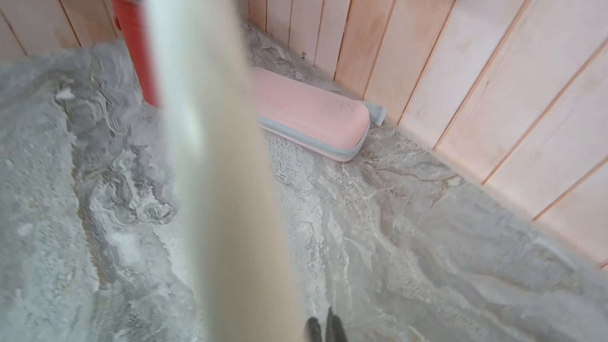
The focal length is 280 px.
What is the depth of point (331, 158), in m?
0.326
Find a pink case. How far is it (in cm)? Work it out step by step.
Location: (306, 114)
Endpoints: (296, 142), (314, 87)
Size in the image = √((314 − 296)² + (142 − 87)²) = 58 px
Actual size ≈ 6.9 cm
Depth = focal length × actual size / size in the image = 280 × 6.9 / 58 = 33.3 cm
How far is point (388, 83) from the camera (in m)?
0.411
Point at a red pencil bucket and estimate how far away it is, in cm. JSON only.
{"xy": [130, 16], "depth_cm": 26.5}
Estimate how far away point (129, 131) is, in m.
0.311
